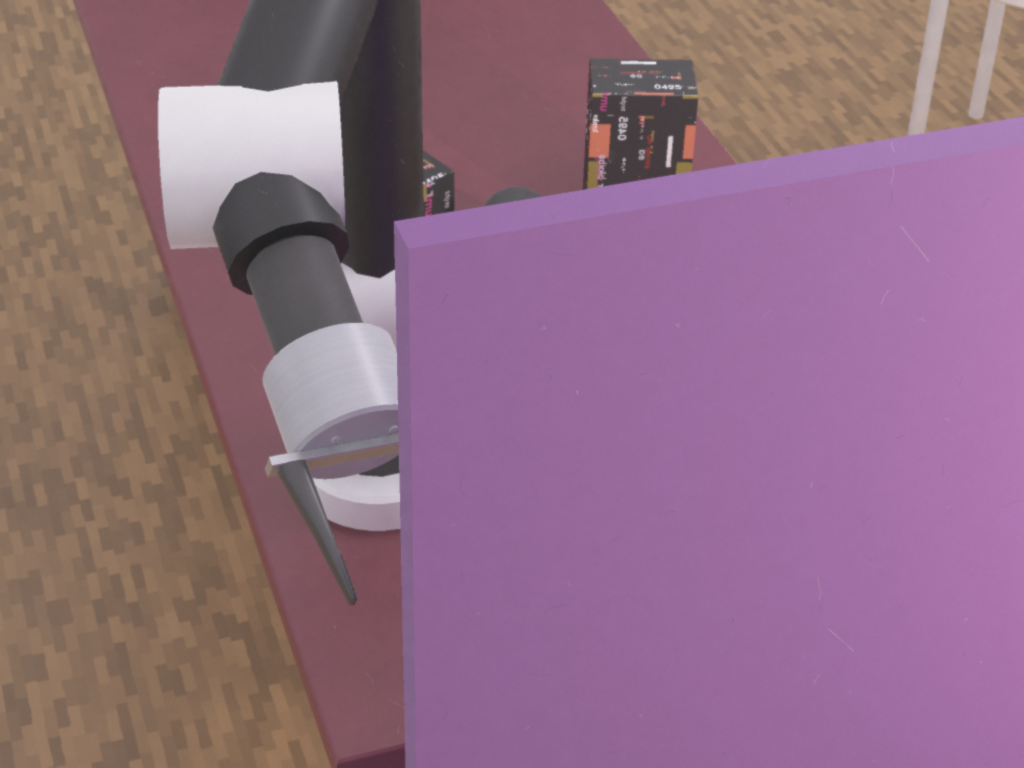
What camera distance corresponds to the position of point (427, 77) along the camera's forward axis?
1.96 meters

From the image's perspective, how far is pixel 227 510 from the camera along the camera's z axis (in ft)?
8.68

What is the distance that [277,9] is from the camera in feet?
3.62

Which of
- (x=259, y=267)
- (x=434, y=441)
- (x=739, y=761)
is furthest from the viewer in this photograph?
(x=259, y=267)

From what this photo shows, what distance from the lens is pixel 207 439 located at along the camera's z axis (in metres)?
2.77

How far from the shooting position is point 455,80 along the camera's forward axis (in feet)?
6.43

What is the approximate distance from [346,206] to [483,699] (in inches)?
18.77

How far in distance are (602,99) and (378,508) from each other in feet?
1.51

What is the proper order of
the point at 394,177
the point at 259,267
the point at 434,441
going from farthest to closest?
the point at 394,177 → the point at 259,267 → the point at 434,441

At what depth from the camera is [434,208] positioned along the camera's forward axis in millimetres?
1699

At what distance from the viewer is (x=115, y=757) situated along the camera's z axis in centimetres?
228.9

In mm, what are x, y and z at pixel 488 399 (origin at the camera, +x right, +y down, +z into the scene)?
(-10, 6, 776)

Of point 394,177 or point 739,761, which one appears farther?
point 394,177

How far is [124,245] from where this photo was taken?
10.383 ft

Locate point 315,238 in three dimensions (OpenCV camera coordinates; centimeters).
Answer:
(-11.2, -8.3, 106.0)

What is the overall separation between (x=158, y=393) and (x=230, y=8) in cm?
91.6

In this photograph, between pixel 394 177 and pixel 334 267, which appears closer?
pixel 334 267

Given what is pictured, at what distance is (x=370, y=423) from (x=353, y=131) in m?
0.30

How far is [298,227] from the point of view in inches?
41.45

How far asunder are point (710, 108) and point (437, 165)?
195.7 cm

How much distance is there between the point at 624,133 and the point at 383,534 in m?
0.47

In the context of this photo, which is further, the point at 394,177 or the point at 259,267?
the point at 394,177

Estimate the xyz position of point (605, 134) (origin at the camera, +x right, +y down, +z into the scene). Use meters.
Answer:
(0.083, -0.223, 1.664)
